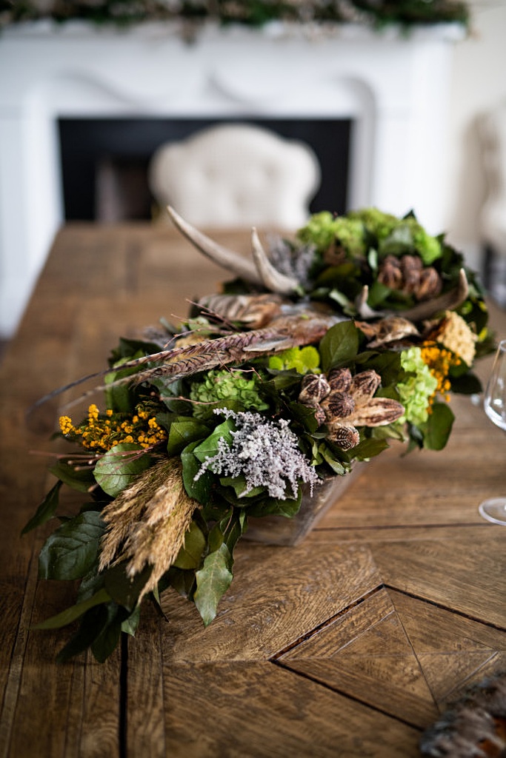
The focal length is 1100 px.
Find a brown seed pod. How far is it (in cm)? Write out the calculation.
Position in the image: (378, 412)
Edge pixels: (353, 417), (404, 406)
Apparent size = √((404 - 353)² + (417 - 406)²) = 52 px
True size ≈ 5.6 cm
Depth = focal length · true size / apparent size = 1100 · 5.6 / 52 = 118.5 cm
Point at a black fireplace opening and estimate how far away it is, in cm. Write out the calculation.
Position in the image: (135, 141)
Edge pixels: (61, 166), (347, 150)
Apparent size = √((347 - 61)² + (166 - 150)²) = 286 px
True size ≈ 109.1 cm
Depth = focal length · true size / apparent size = 1100 · 109.1 / 286 = 419.6 cm
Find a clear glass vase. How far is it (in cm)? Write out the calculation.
Position in the image: (304, 514)
Edge pixels: (251, 540), (361, 469)
Apparent size = √((361 - 251)² + (540 - 469)²) = 131 px
True size ≈ 14.5 cm
Depth = focal length · true size / apparent size = 1100 · 14.5 / 131 = 121.8 cm
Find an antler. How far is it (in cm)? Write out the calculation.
Position in the image: (236, 261)
Edge pixels: (167, 210), (295, 290)
Apparent size = √((295 - 167)² + (290 - 210)²) = 151 px
True size ≈ 19.8 cm
Depth = focal length · true size / apparent size = 1100 · 19.8 / 151 = 144.2 cm
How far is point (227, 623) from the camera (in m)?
1.120
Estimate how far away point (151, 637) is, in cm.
110.3
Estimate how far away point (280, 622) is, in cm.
112.5
